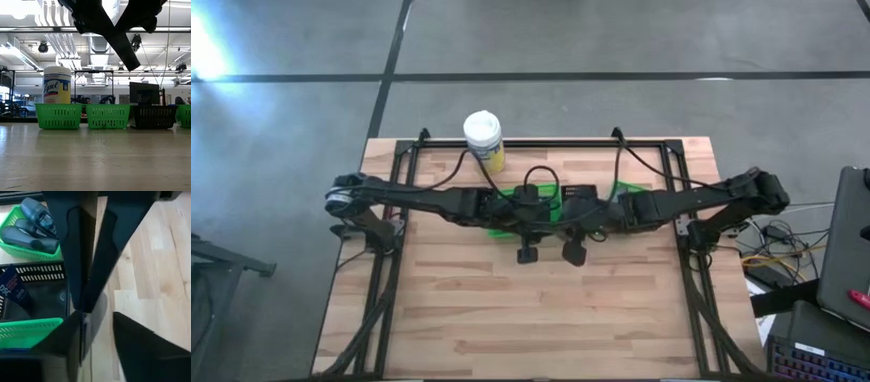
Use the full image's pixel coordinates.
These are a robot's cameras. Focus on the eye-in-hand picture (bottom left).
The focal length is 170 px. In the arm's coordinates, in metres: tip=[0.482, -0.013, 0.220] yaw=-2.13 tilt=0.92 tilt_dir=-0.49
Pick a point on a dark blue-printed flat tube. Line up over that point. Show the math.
Dark blue-printed flat tube: pixel (11, 289)
Spot straight below the gripper: (98, 317)
Gap right in the image ≈ -0.136 m
Gap up in the image ≈ 0.104 m
Image right, in the arm's axes = (cos(yaw), sin(yaw)) = (cos(-2.13), sin(-2.13)) = (-0.531, -0.848)
Image up, in the arm's axes = (-sin(yaw), cos(yaw)) = (0.848, -0.531)
Move = gap right × image right + gap up × image up = -0.136 × (-0.531, -0.848) + 0.104 × (0.848, -0.531) = (0.160, 0.060) m
Goal = tip + move = (0.482, -0.013) + (0.160, 0.060) = (0.642, 0.047) m
Length of the move = √(0.160² + 0.060²) = 0.171 m
Lined up before moving (within 0.02 m)? 0.171 ≥ 0.02, so no
